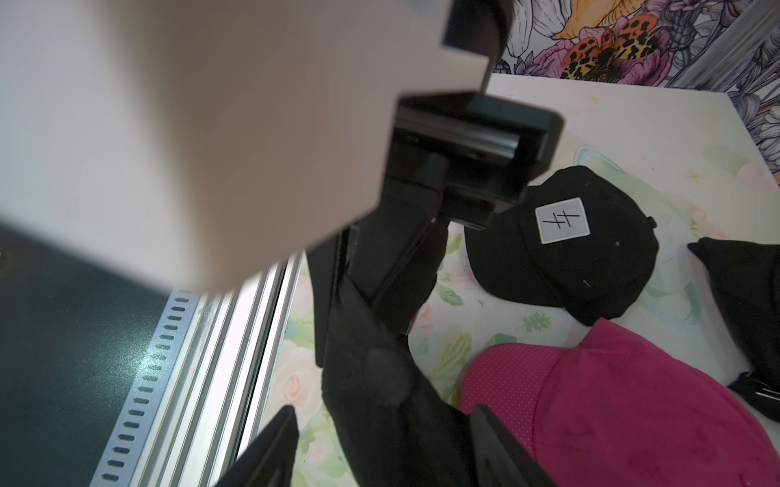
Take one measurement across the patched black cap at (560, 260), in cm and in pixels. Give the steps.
Actual span ≈ 18.4 cm
Edges: (501, 298), (640, 210)
Span in pixels = √((640 − 501)² + (298 − 210)²) = 165 px
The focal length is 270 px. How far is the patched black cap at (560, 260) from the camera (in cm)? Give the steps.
Depth = focal length × actual span ÷ span in pixels = 270 × 18.4 ÷ 165 = 30.1 cm
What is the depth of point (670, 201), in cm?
40.8
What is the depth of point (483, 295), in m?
0.34
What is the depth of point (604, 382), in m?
0.26
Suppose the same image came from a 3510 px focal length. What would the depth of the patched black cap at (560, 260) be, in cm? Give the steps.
Depth = focal length × actual span ÷ span in pixels = 3510 × 18.4 ÷ 165 = 391.4 cm
